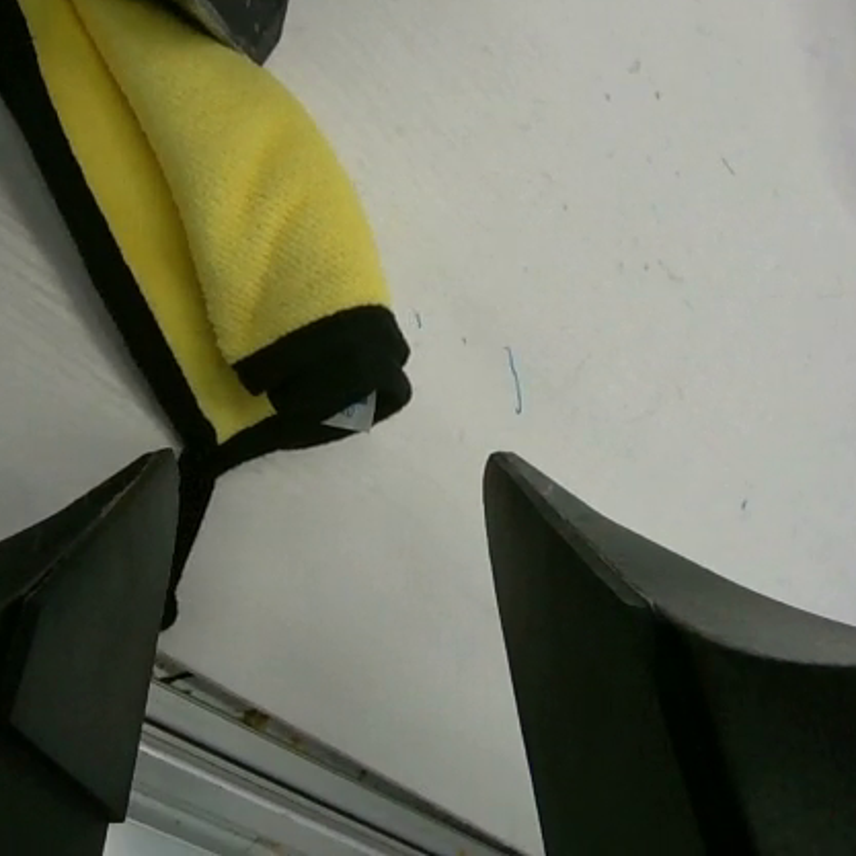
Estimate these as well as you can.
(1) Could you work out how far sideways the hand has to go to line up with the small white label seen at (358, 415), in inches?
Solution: To be in line with the small white label seen at (358, 415), the fingertips should slide 0.3 in to the right.
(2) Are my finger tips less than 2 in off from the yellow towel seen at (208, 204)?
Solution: No.
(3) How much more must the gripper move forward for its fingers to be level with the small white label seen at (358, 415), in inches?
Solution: Moving straight along its axis, the tool tip reaches the level of the small white label seen at (358, 415) after 1.9 in.
